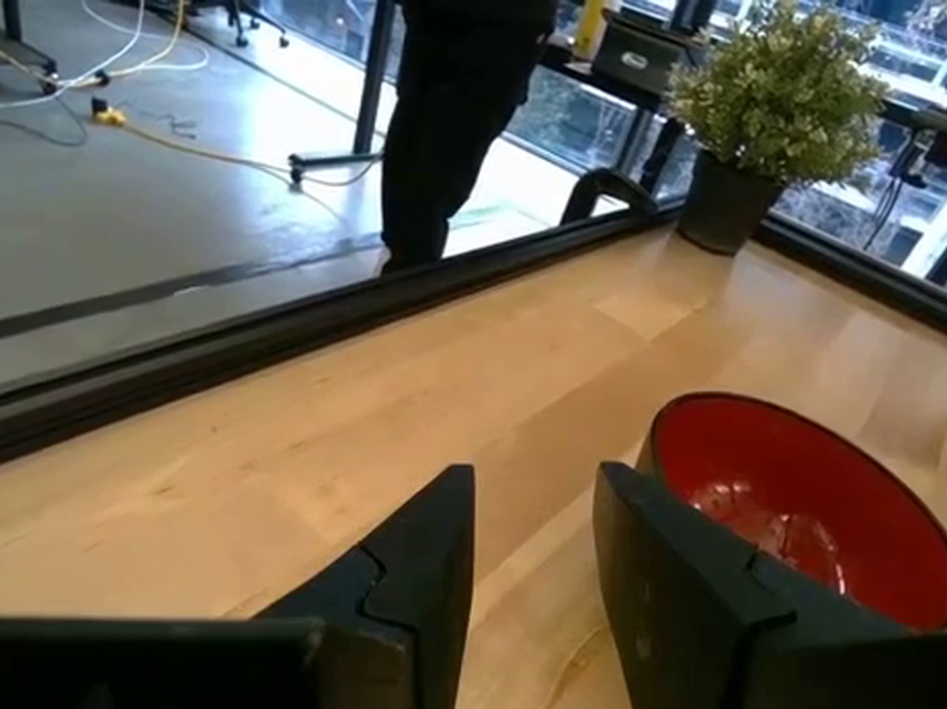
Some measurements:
how much further does the gripper need to advance to be level with the small dark red bowl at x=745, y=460
I need it in cm.
15.9cm
Test item: indicate whether the small dark red bowl is located left or right of the gripper.
right
